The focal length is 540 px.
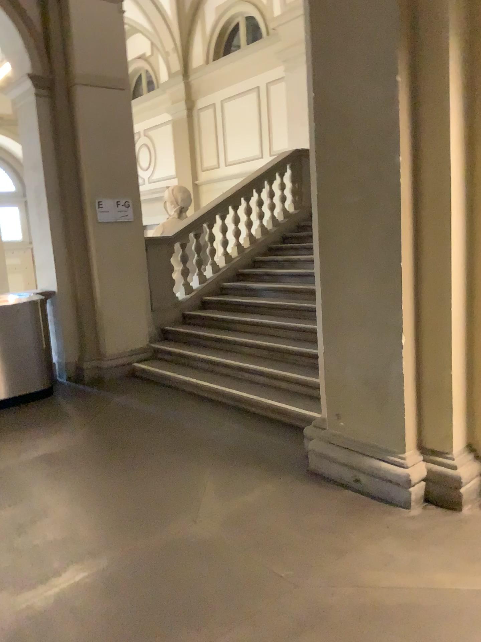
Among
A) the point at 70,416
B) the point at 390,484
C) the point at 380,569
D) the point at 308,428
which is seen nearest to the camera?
the point at 380,569

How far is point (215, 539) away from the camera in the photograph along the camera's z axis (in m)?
2.61

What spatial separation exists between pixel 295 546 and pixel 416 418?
92 cm

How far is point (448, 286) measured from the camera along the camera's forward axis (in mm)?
2713

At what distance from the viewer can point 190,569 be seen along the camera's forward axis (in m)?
2.38

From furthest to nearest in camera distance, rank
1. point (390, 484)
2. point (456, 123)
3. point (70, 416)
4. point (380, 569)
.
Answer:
point (70, 416) > point (390, 484) > point (456, 123) > point (380, 569)

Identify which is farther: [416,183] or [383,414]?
[383,414]

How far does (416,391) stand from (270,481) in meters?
1.02

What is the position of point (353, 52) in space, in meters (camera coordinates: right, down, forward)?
(0.57, -1.36, 2.75)

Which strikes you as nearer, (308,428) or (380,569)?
(380,569)

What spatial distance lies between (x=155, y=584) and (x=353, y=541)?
0.92 meters

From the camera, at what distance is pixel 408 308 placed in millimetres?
2736

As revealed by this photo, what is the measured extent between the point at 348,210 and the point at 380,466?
140 centimetres

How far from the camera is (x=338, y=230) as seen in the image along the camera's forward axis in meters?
2.98

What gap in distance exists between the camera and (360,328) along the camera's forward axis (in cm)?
298

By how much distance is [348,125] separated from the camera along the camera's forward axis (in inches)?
111

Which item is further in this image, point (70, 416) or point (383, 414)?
point (70, 416)

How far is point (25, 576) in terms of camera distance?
243cm

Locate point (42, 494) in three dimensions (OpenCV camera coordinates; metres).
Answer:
(-1.20, 1.06, 3.24)

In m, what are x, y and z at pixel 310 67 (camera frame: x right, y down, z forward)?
(0.38, -1.38, 2.95)

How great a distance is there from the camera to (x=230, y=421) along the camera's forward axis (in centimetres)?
428

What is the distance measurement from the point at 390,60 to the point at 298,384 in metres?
2.65

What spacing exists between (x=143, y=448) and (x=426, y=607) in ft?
7.47
